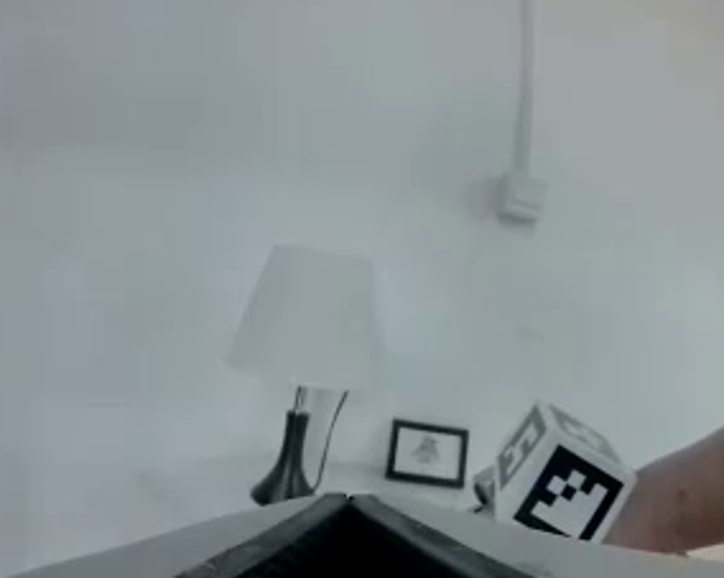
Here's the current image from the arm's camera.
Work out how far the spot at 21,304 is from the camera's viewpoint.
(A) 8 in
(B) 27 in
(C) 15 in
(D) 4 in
(B) 27 in
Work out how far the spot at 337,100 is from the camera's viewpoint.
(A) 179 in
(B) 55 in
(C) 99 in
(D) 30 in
(D) 30 in
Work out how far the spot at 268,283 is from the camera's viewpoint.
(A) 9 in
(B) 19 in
(B) 19 in
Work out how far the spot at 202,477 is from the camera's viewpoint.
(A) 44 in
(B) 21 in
(B) 21 in
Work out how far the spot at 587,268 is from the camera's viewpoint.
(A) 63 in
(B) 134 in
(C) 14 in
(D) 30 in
(D) 30 in
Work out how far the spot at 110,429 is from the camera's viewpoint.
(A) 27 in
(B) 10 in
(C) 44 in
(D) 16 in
(A) 27 in
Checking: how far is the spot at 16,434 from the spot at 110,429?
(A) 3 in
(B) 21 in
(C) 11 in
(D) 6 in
(C) 11 in
